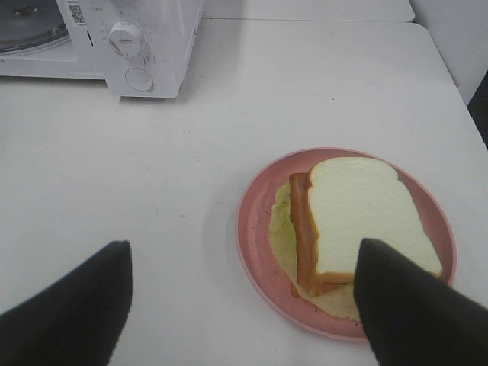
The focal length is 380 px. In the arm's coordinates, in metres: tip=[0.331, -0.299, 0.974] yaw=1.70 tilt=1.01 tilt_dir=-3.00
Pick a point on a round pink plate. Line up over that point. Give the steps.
Round pink plate: pixel (255, 229)
Spot straight below the gripper: below the image
Gap right in the image ≈ 0.015 m
Gap up in the image ≈ 0.133 m
Image right, in the arm's axes = (cos(yaw), sin(yaw)) = (cos(1.70), sin(1.70)) = (-0.129, 0.992)
Image up, in the arm's axes = (-sin(yaw), cos(yaw)) = (-0.992, -0.129)
Move = gap right × image right + gap up × image up = 0.015 × (-0.129, 0.992) + 0.133 × (-0.992, -0.129) = (-0.134, -0.002) m
New position = tip + move = (0.331, -0.299) + (-0.134, -0.002) = (0.197, -0.301) m
Distance to move = √((-0.134)² + (-0.002)²) = 0.134 m
Lined up before moving (within 0.02 m)? 0.134 ≥ 0.02, so no
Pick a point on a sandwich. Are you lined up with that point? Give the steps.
Sandwich: pixel (367, 213)
Spot straight below the gripper: below the image
Gap right in the image ≈ 0.115 m
Gap up in the image ≈ 0.126 m
Image right, in the arm's axes = (cos(yaw), sin(yaw)) = (cos(1.70), sin(1.70)) = (-0.129, 0.992)
Image up, in the arm's axes = (-sin(yaw), cos(yaw)) = (-0.992, -0.129)
Move = gap right × image right + gap up × image up = 0.115 × (-0.129, 0.992) + 0.126 × (-0.992, -0.129) = (-0.140, 0.098) m
New position = tip + move = (0.331, -0.299) + (-0.140, 0.098) = (0.191, -0.201) m
Distance to move = √((-0.140)² + 0.098²) = 0.171 m
Lined up (within 0.02 m)? 0.171 ≥ 0.02, so no
